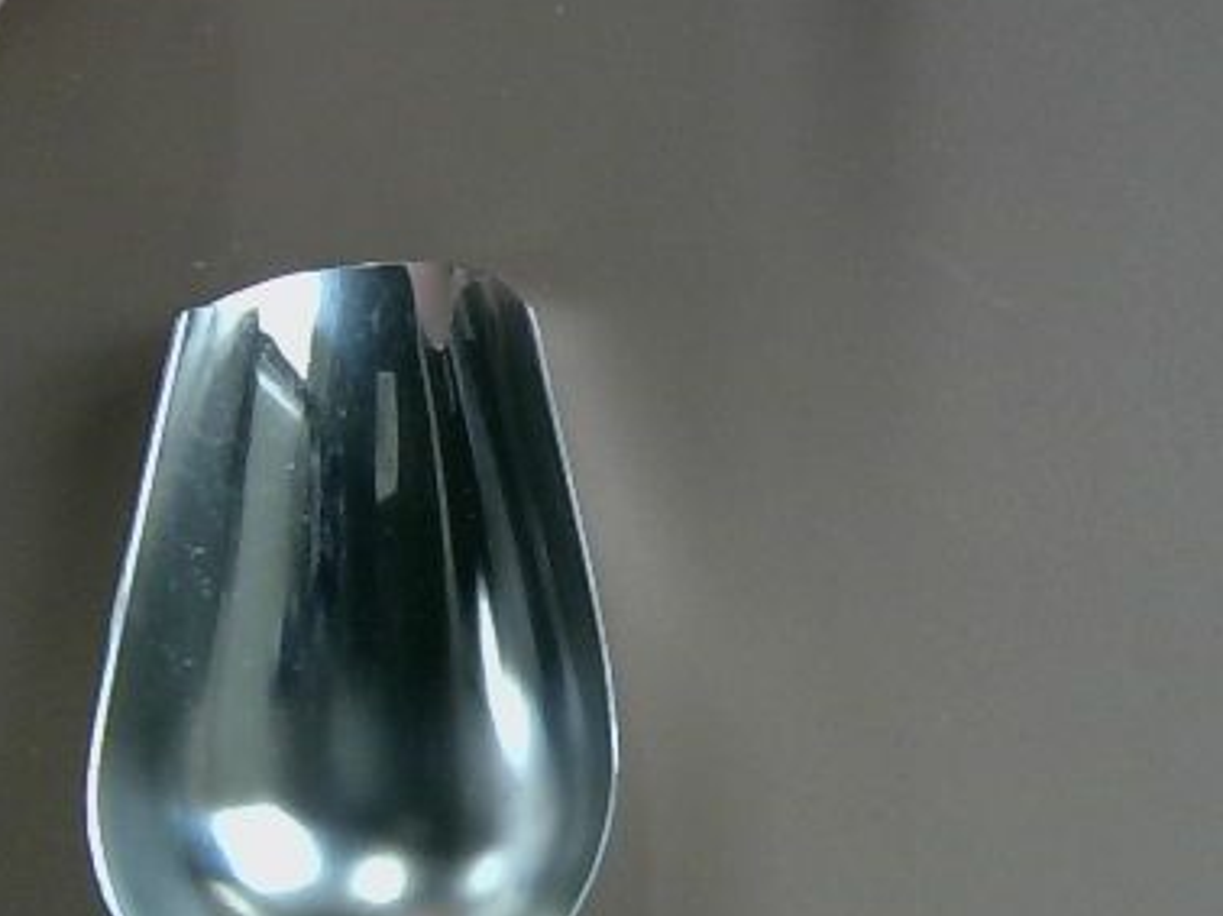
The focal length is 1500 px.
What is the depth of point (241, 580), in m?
0.281
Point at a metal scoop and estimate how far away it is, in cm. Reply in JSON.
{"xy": [347, 775], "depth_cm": 28.0}
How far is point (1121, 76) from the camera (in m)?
0.289
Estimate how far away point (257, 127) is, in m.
0.299
